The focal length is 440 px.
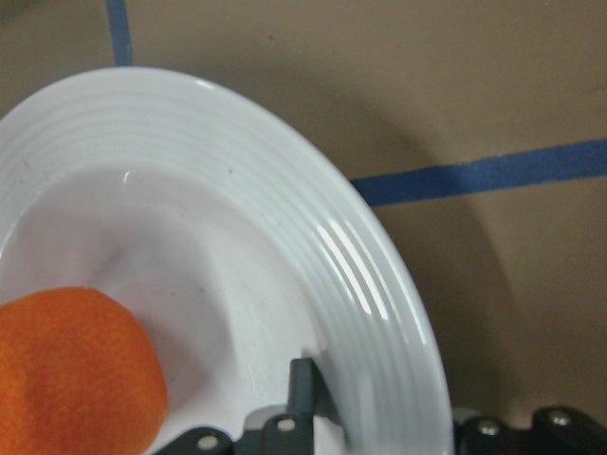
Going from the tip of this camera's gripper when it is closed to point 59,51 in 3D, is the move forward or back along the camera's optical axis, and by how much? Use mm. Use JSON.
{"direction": "forward", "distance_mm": 35}

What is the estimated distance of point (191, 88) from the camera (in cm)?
13.0

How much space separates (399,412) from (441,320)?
39 mm

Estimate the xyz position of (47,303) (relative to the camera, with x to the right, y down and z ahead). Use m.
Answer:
(-0.083, 0.025, 0.142)

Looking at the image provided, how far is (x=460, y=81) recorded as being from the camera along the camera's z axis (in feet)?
0.432

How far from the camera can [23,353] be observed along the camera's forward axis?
5.03 inches

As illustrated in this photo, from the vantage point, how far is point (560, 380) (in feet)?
0.425

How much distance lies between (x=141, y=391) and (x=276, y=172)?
0.087 m

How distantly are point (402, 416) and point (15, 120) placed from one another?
16.3cm

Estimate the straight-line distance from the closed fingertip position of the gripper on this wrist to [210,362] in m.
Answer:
0.049

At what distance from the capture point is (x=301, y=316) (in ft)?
0.456

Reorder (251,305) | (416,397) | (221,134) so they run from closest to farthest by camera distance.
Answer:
(416,397) → (221,134) → (251,305)

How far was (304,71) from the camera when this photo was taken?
15.1cm

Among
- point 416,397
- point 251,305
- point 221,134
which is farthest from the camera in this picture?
point 251,305

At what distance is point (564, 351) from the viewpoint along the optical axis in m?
0.128

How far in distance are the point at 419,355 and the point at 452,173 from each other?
0.190ft

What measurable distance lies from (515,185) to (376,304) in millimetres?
57

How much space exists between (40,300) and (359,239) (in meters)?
0.106

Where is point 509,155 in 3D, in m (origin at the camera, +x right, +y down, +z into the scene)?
(0.060, -0.021, 0.129)

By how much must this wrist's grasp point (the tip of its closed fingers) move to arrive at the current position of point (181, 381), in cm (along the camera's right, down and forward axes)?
(-6.0, 0.3, 1.3)

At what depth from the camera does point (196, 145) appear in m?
0.135

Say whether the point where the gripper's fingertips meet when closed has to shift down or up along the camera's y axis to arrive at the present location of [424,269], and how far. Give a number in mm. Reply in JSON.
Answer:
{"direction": "up", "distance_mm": 44}

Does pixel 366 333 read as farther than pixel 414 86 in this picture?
No

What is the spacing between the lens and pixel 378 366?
0.114 metres

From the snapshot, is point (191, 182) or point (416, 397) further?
point (191, 182)

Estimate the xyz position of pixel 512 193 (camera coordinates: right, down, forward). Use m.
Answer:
(0.061, -0.010, 0.130)
